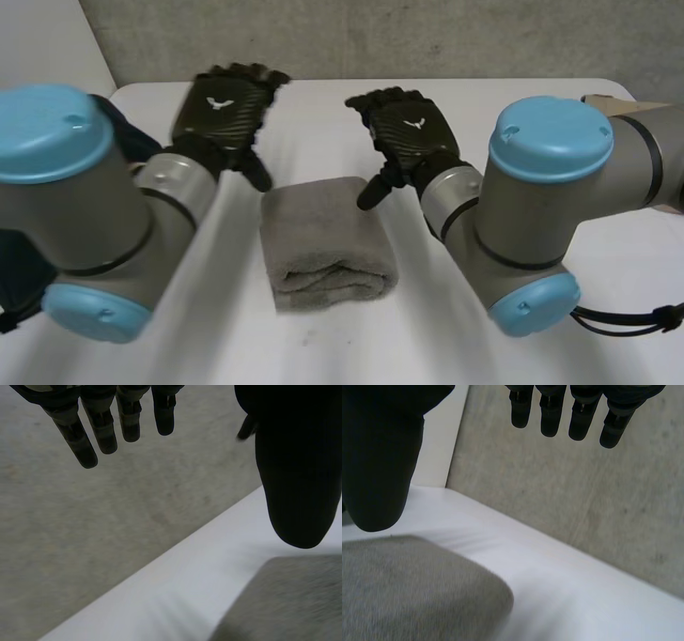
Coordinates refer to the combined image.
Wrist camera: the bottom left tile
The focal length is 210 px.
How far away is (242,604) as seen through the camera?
30.3 cm

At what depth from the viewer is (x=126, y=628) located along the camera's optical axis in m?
0.404

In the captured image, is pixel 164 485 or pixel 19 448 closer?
pixel 19 448

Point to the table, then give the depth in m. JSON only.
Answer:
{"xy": [160, 598], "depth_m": 0.434}

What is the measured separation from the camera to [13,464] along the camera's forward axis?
52.5 cm

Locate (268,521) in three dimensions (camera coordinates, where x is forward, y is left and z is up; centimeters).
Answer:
(49.8, -23.2, -1.7)

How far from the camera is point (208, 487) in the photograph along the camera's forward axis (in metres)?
0.738

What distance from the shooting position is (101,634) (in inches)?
16.94

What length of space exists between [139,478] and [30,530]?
0.326 meters

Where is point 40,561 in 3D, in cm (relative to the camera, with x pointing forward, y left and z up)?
(54.9, 34.6, -12.3)

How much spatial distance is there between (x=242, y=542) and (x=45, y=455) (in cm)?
54.8

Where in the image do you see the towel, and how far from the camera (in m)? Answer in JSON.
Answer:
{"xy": [288, 598], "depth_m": 0.267}

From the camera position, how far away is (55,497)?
1.840 ft

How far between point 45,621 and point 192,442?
0.687m

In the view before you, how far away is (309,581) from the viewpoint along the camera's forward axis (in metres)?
0.277

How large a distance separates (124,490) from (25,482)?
0.252 m

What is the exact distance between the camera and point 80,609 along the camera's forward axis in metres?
0.585

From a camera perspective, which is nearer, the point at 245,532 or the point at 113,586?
the point at 245,532

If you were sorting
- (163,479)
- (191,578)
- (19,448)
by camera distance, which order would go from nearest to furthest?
(191,578) → (19,448) → (163,479)
